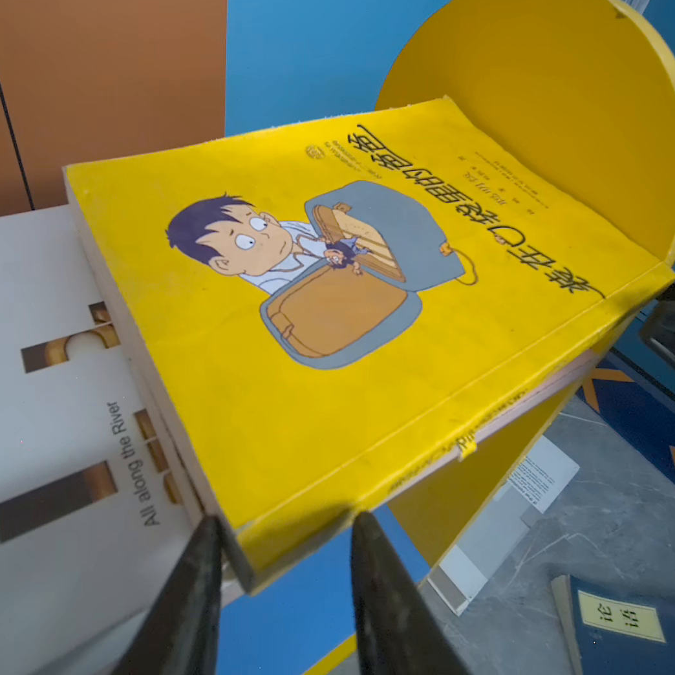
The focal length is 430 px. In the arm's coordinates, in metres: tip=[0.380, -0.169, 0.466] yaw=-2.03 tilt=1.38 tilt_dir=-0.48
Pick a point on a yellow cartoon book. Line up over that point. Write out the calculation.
Yellow cartoon book: at (357, 288)
Going straight down, the gripper lands at: (284, 541)
Offset right in the image ≈ 0.023 m
Offset up in the image ≈ 0.073 m
Image right, in the arm's axes = (cos(yaw), sin(yaw)) = (cos(-2.03), sin(-2.03)) = (-0.443, -0.896)
Image up, in the arm's axes = (-sin(yaw), cos(yaw)) = (0.896, -0.443)
Move = offset right × image right + offset up × image up = 0.023 × (-0.443, -0.896) + 0.073 × (0.896, -0.443) = (0.055, -0.053) m
Goal = tip + move = (0.380, -0.169) + (0.055, -0.053) = (0.435, -0.222) m
Length of the move = √(0.055² + (-0.053)²) = 0.076 m
Already lined up (within 0.02 m)? 0.076 ≥ 0.02, so no
